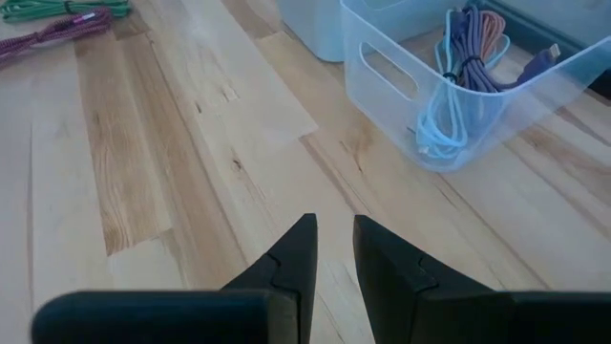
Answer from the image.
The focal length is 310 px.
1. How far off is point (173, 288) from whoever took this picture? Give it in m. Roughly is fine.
Estimated at 0.19 m.
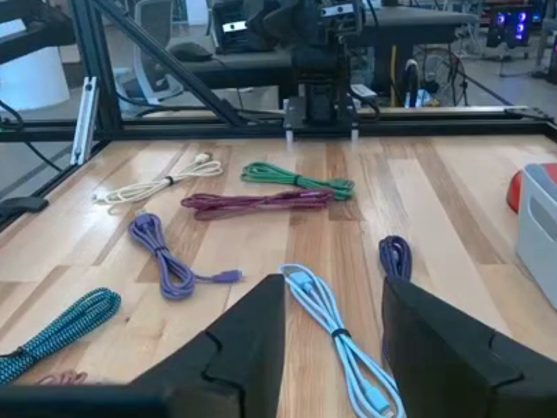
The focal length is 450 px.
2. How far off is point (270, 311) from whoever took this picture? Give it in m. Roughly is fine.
Estimated at 0.08 m.
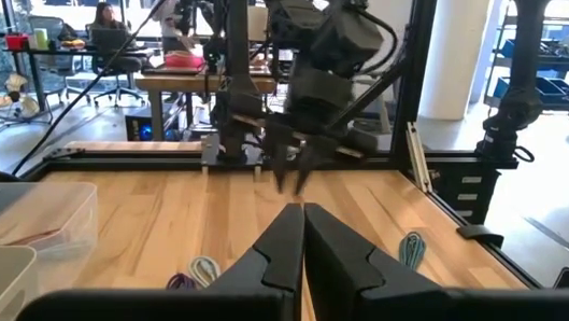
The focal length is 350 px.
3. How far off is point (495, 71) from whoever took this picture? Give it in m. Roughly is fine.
Estimated at 3.86 m.
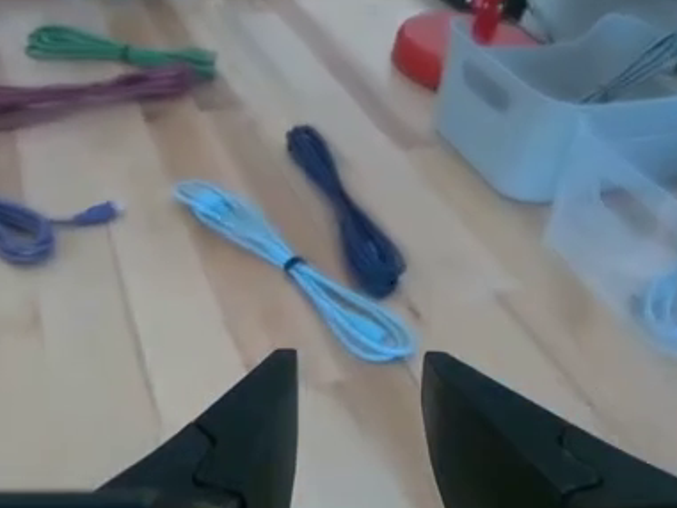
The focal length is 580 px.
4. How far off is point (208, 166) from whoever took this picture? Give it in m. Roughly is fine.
Estimated at 0.39 m.
